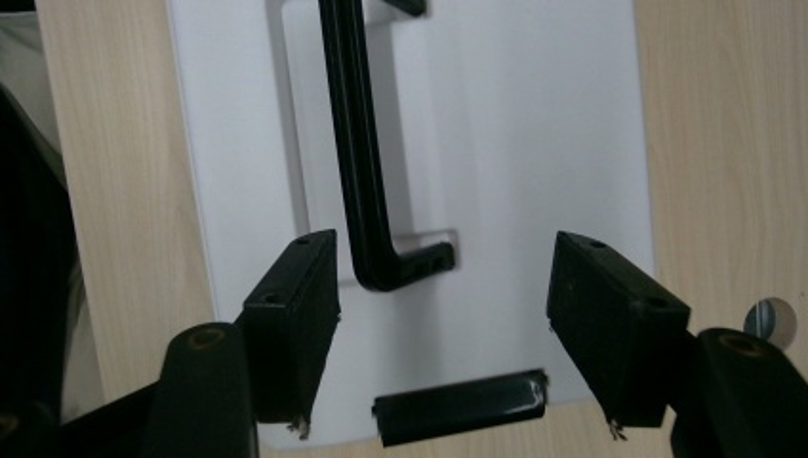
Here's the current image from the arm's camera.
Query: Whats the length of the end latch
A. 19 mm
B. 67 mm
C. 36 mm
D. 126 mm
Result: B
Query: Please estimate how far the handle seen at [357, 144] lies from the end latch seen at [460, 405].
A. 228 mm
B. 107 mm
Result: B
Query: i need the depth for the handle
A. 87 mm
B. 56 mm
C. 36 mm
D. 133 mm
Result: D
